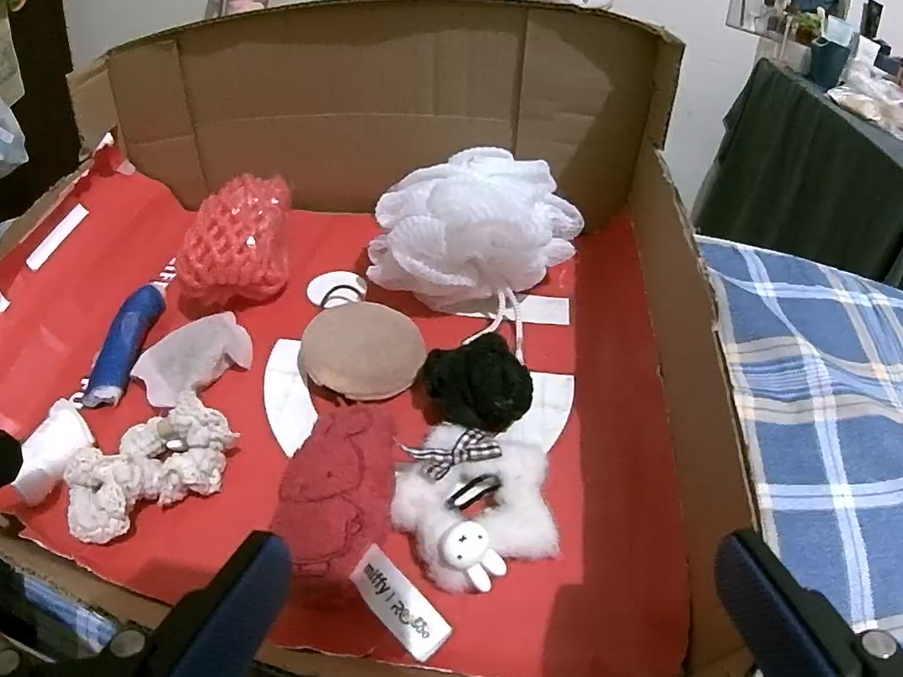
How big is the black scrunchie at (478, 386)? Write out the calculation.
Physical size ≈ 3.5 cm
Edges: (455, 349), (507, 428)
Size in the image = √((507 − 455)² + (428 − 349)²) = 95 px
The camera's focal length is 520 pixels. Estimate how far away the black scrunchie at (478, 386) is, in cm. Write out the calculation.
Distance from the camera = focal length × physical size ÷ size in the image = 520 × 3.5 ÷ 95 = 19.2 cm
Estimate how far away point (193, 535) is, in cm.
16.0
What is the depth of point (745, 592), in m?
0.088
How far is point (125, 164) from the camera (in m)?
0.268
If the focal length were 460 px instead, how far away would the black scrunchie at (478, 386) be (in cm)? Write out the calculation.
Distance from the camera = focal length × physical size ÷ size in the image = 460 × 3.5 ÷ 95 = 16.9 cm
